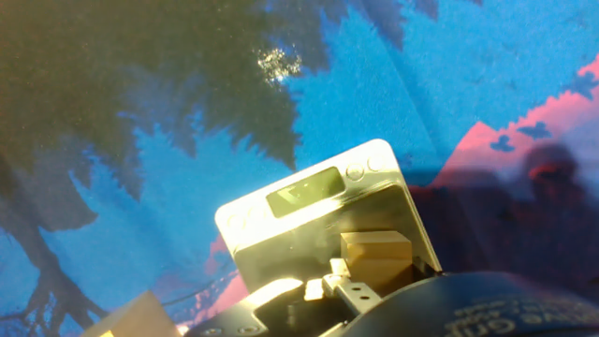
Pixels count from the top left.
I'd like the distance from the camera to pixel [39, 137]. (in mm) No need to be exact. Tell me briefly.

Pixel [39, 137] sits about 245 mm away.

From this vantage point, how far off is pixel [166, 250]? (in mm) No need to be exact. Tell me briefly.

Roughly 252 mm.

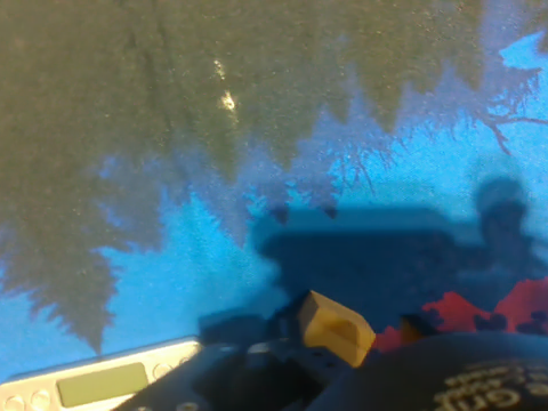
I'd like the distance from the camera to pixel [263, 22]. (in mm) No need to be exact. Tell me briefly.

Pixel [263, 22] sits about 250 mm away.

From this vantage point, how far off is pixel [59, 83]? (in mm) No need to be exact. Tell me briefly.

Roughly 246 mm.

